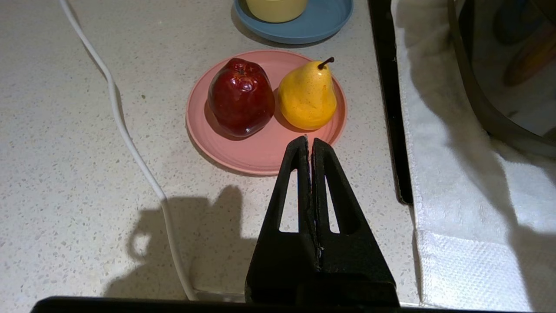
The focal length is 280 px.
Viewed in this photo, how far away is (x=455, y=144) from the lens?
13.63 inches

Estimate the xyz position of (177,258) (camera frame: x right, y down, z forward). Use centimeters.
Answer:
(-10.2, 9.9, 28.5)

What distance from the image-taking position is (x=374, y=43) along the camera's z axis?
45.4cm

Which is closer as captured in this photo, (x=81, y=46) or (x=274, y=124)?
(x=274, y=124)

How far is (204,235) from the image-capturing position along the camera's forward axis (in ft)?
0.984

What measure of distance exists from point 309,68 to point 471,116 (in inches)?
9.20

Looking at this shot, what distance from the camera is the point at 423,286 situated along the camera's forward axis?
0.272 m

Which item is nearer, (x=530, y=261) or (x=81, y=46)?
(x=530, y=261)

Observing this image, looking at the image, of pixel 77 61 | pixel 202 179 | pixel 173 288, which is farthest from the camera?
pixel 77 61

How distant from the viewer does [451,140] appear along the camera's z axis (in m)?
0.349

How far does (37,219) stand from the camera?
306 millimetres

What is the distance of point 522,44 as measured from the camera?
0.898ft

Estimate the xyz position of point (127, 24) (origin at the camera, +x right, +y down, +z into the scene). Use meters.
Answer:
(-0.251, -0.225, 0.466)

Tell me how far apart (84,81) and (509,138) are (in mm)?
554

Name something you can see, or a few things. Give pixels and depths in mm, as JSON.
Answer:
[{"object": "pink plate", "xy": [256, 157], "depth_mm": 342}]

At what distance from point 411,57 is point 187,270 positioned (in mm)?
415

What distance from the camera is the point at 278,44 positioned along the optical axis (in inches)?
17.87

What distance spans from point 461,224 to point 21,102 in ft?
1.876
